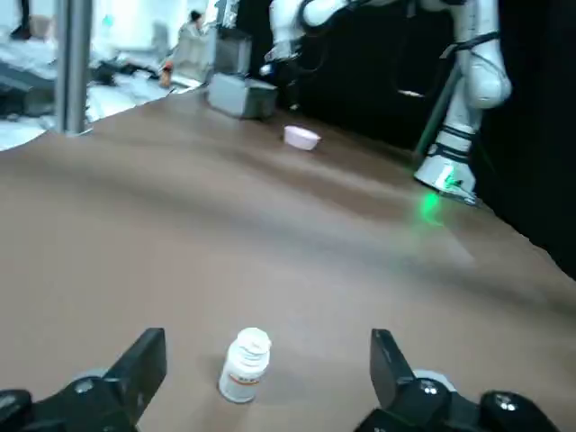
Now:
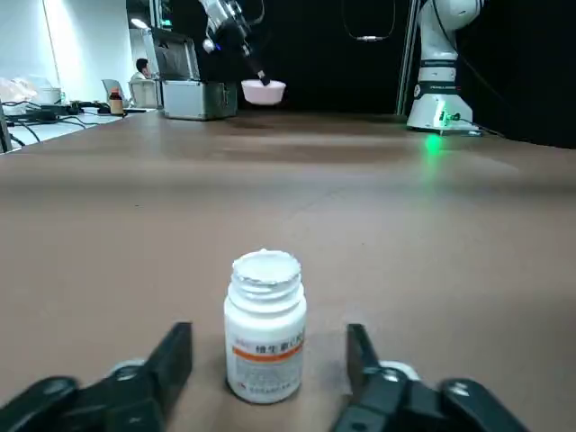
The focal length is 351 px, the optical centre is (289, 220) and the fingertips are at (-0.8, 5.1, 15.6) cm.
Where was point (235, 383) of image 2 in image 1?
[222, 388]
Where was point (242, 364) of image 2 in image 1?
[229, 382]
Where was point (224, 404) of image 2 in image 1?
[214, 399]
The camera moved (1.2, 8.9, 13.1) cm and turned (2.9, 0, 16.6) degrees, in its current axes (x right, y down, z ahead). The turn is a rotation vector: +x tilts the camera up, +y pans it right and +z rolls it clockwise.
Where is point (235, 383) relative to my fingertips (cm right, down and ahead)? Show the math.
Match in image 1: (222, 388)
Lens distortion: small
Without the rotation = (222, 388) rotated by (-2.9, 0, -16.6) degrees = (275, 423)
Parallax in x = 275 − 235 = 40 px
Pixels from centre = 275 − 289 = -14 px
Depth = (focal length × move right − pixels from centre × move ahead) / parallax = (351 × 1.2 − (-14) × 13.1) / 40 = (421.2 − (-183.4)) / 40 = 604.6 / 40 = 15.1 cm
Right of the camera = (x − centre x) × depth / focal length = (235 − 289) × 15.1 / 351 = -2.3 cm
Down from the camera = (y − centre y) × depth / focal length = (383 − 220) × 15.1 / 351 = 7.0 cm
Offset = (right, down, depth) − fingertips = (-2.3, 7.0, 15.1) − (-0.8, 5.1, 15.6) = (-1.5, 1.9, -0.5) cm
Would the fingertips close on that exact spot? no
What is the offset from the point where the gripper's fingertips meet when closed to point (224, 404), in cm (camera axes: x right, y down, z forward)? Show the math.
Match in image 1: (214, 399)
Lens distortion: small
Without the rotation = (214, 399) rotated by (-2.9, 0, -16.6) degrees = (270, 436)
Parallax in x = 270 − 224 = 46 px
Pixels from centre = 270 − 289 = -19 px
Depth = (focal length × move right − pixels from centre × move ahead) / parallax = (351 × 1.2 − (-19) × 13.1) / 46 = (421.2 − (-248.9)) / 46 = 670.1 / 46 = 14.6 cm
Right of the camera = (x − centre x) × depth / focal length = (224 − 289) × 14.6 / 351 = -2.7 cm
Down from the camera = (y − centre y) × depth / focal length = (404 − 220) × 14.6 / 351 = 7.7 cm
Offset = (right, down, depth) − fingertips = (-2.7, 7.7, 14.6) − (-0.8, 5.1, 15.6) = (-1.9, 2.6, -1.0) cm
Would the fingertips close on that exact spot? no
